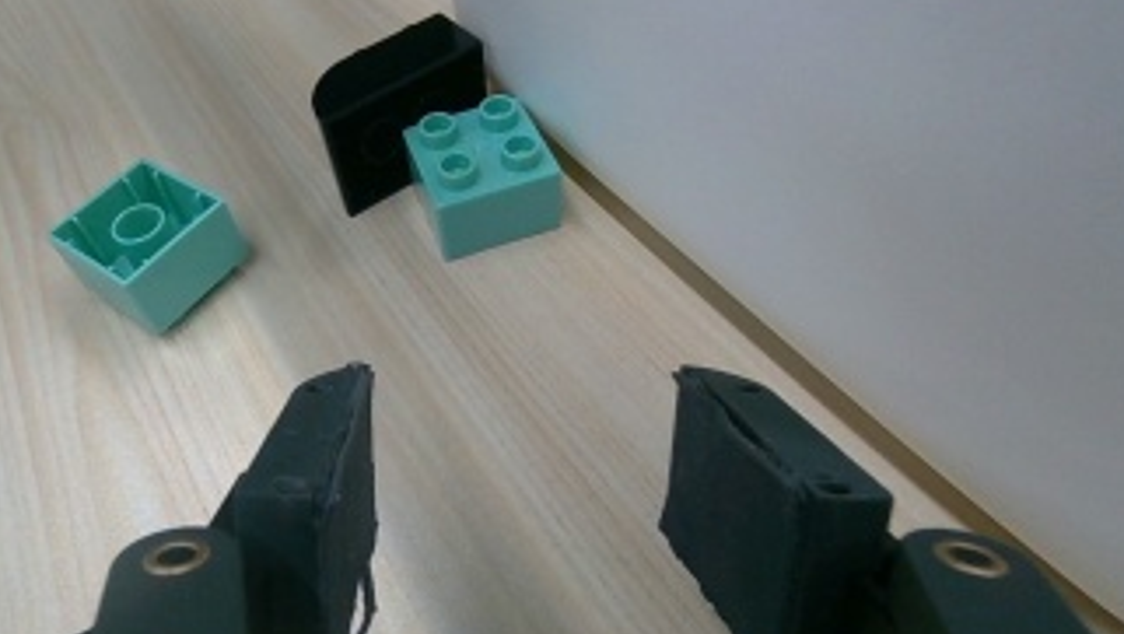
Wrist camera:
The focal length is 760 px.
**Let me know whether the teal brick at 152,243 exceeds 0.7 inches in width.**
Yes.

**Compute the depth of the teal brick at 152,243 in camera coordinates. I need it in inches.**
7 inches.

